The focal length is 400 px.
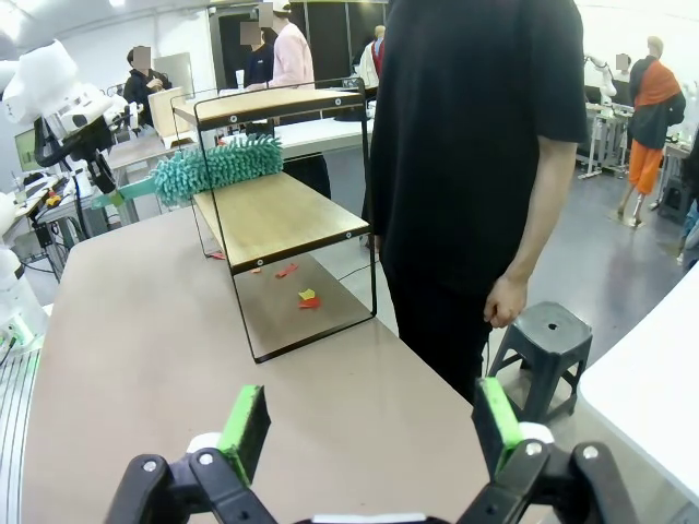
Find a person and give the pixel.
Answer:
(470,164)

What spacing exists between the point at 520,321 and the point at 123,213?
2.335 metres

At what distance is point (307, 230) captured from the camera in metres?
0.550

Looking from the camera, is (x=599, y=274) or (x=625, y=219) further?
(x=625, y=219)

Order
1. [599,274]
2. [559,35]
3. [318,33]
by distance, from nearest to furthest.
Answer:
[559,35] → [599,274] → [318,33]

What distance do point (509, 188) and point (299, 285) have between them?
40.8 centimetres

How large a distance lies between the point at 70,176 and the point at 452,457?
8.976ft

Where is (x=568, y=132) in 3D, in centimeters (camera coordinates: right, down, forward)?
(29.9, -19.0, 45.8)

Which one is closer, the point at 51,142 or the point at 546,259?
the point at 51,142

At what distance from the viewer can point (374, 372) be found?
52.8 centimetres

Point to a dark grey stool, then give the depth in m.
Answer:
[546,340], 1.165 m

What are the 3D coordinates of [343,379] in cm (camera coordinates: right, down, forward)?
(-0.8, 14.6, 52.2)

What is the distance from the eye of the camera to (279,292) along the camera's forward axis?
0.717m

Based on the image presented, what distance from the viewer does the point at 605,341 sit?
1.625 m

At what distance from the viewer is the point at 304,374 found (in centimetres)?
53.2

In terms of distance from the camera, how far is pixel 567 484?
82 mm

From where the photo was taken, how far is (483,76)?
0.484 m

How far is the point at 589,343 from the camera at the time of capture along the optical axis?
115.4 centimetres

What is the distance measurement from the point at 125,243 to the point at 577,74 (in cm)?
110.4
